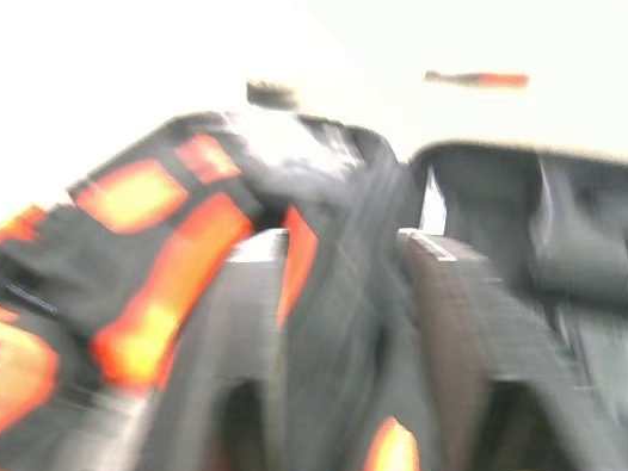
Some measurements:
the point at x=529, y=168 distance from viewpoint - 8.8 in
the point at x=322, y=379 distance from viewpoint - 5.2 in
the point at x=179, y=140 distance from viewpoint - 9.2 in
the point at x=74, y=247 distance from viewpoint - 6.8 in
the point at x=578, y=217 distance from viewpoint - 7.5 in
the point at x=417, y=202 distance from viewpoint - 8.1 in
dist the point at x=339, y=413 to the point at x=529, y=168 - 6.2 in
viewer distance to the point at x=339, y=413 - 5.0 in
